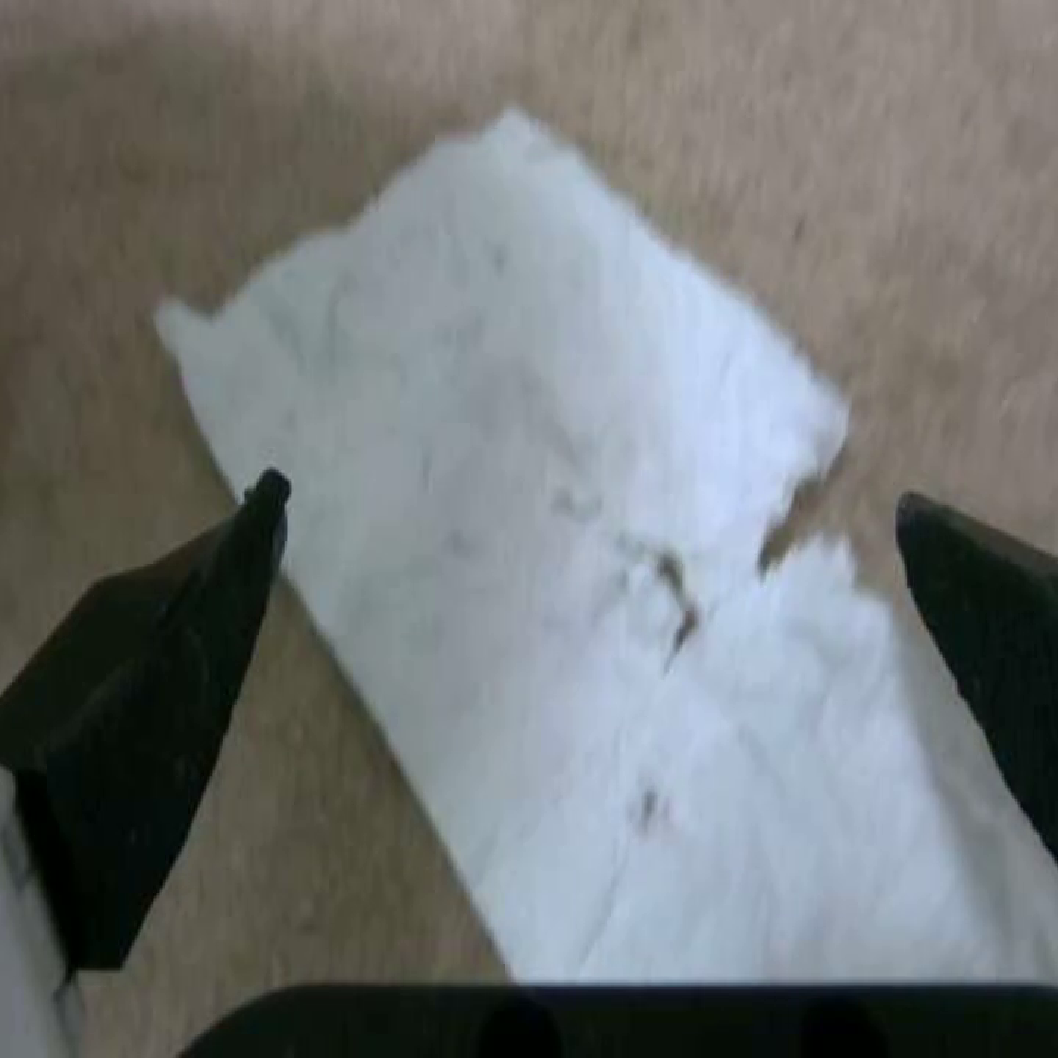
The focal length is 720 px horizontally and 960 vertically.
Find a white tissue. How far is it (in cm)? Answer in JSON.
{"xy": [513, 406], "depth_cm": 18.7}
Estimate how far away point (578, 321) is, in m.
0.198
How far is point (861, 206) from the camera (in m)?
0.214
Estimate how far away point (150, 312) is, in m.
0.212
